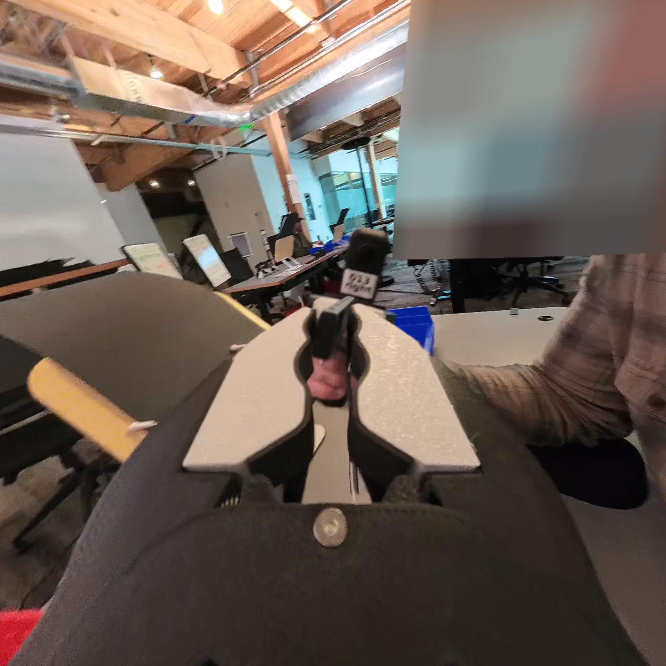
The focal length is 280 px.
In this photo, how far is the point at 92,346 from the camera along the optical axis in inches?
15.65

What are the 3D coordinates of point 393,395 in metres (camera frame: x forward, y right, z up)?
(0.080, 0.017, -0.018)

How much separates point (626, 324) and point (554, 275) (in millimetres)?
3310

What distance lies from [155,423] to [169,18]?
4.557m

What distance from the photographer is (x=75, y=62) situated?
2.397 meters

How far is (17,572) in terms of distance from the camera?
51.07 inches

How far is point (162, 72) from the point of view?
3561mm

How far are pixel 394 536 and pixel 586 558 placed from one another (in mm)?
34

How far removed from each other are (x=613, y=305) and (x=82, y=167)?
18.098ft

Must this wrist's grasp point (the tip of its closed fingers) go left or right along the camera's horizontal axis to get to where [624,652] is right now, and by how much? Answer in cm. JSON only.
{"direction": "right", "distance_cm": 4.1}

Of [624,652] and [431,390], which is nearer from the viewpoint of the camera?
[624,652]

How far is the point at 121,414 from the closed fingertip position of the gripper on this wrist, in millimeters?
349

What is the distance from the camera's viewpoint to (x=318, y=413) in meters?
0.631

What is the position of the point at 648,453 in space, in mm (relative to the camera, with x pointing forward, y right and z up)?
(296, 335, -128)

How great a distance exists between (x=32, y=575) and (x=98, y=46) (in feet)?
14.945

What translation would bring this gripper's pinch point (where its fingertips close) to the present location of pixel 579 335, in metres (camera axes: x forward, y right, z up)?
(0.210, 0.310, -0.014)

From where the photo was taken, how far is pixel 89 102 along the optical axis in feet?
8.573

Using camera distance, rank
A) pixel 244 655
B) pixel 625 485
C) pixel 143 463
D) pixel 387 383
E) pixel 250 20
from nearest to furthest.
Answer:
pixel 244 655 < pixel 143 463 < pixel 387 383 < pixel 625 485 < pixel 250 20

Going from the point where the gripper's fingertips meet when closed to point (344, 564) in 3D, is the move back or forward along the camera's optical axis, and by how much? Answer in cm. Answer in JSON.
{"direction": "back", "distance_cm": 9.8}

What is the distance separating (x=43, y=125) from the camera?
3.329m

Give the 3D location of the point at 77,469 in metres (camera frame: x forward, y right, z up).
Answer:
(1.506, -1.375, -0.738)

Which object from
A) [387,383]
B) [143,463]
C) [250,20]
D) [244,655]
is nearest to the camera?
[244,655]

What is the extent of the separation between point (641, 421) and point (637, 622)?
6.98 inches

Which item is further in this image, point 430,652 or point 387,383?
point 387,383

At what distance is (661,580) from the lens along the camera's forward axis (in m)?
0.267

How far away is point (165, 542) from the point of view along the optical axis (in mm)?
47
